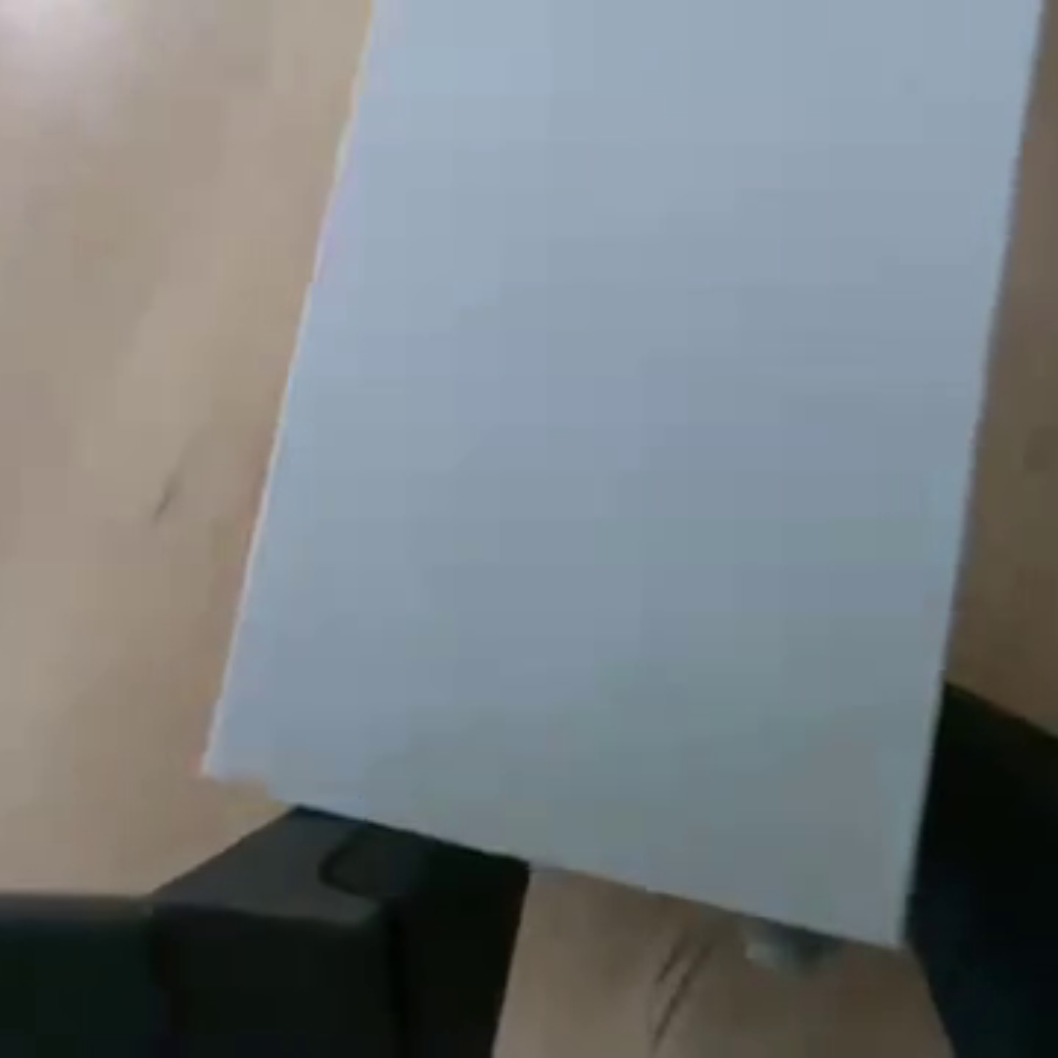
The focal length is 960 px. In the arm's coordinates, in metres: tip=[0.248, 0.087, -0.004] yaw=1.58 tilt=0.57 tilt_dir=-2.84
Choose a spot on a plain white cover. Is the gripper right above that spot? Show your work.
Plain white cover: at (589, 645)
Going straight down, the gripper lands at: (695, 703)
Gap right in the picture ≈ -0.003 m
Gap up in the picture ≈ 0.004 m
Picture right, in the arm's axes = (cos(yaw), sin(yaw)) = (cos(1.58), sin(1.58)) = (-0.009, 1.000)
Picture up, in the arm's axes = (-sin(yaw), cos(yaw)) = (-1.000, -0.009)
Move = gap right × picture right + gap up × picture up = -0.003 × (-0.009, 1.000) + 0.004 × (-1.000, -0.009) = (-0.004, -0.003) m
Target = tip + move = (0.248, 0.087) + (-0.004, -0.003) = (0.244, 0.084) m
Distance to move = √((-0.004)² + (-0.003)²) = 0.005 m
Lined up (within 0.02 m)? 0.005 < 0.02, so yes
